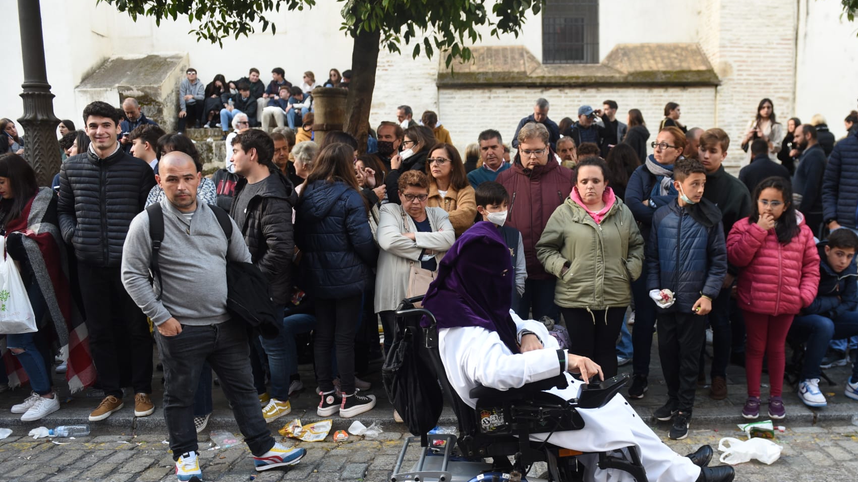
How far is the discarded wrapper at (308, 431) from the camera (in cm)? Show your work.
Edge pixels: (280, 429), (329, 431)
Actual size: about 36.5 cm
Size in pixels = sqrt((329 - 280)^2 + (431 - 429)^2) = 49 px
Focal length: about 820 px
Distance = focal length * actual size / size in pixels = 820 * 36.5 / 49 = 610.8 cm
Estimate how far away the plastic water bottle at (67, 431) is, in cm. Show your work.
Edge pixels: (49, 431), (89, 430)
Actual size: about 29.9 cm
Size in pixels = sqrt((89 - 49)^2 + (431 - 430)^2) = 40 px
Distance = focal length * actual size / size in pixels = 820 * 29.9 / 40 = 613.0 cm
